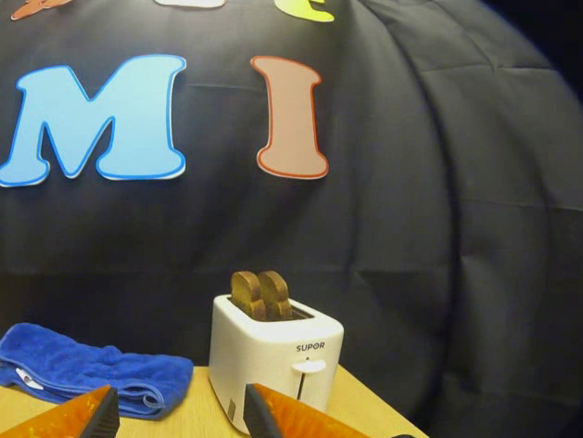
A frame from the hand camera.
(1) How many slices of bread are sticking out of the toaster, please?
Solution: There are two slices of bread sticking out of the toaster.
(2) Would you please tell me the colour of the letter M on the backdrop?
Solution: Light blue
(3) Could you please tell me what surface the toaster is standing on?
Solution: A light wooden tabletop
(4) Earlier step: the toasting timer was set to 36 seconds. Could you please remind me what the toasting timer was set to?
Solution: The toasting timer was set to 36 seconds.
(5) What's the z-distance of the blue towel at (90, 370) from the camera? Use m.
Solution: 0.311 m
